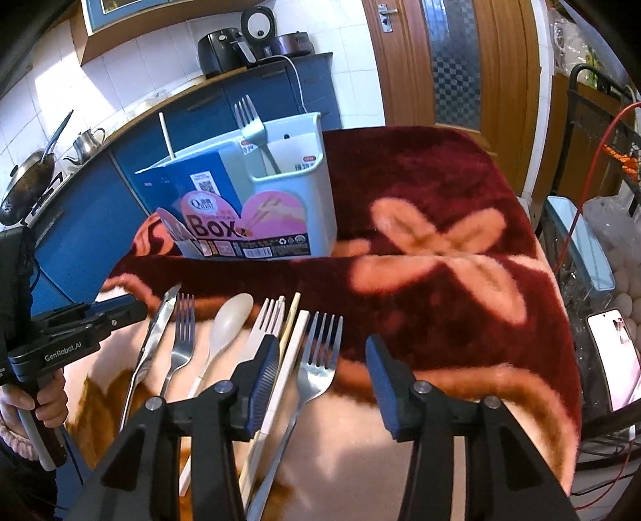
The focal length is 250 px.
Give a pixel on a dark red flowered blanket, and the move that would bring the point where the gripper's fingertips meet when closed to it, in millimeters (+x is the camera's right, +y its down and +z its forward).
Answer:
(441, 241), offset (110, -71, 78)

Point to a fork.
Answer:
(250,120)

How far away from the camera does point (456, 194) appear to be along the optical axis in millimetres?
221

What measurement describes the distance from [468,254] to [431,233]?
42 millimetres

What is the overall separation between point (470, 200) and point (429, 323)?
15.3 cm

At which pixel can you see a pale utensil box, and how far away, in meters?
[317, 188], 0.179 meters

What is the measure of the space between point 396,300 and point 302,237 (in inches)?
3.63

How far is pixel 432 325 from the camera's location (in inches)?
5.76

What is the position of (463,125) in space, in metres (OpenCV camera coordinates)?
(0.746, -0.805, 0.946)

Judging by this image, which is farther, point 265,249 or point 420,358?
point 265,249

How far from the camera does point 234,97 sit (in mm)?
696

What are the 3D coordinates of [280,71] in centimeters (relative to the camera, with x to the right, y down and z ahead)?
(-18.3, -92.8, 80.0)

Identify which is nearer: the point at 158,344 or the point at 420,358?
the point at 420,358

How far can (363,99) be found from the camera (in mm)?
1140

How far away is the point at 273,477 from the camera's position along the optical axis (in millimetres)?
106

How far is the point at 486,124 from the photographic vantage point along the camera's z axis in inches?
33.54

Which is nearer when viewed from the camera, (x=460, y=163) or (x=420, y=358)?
(x=420, y=358)

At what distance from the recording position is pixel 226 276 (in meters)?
0.217

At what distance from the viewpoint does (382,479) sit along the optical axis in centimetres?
9.7

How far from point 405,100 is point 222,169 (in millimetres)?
1328

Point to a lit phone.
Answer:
(613, 353)
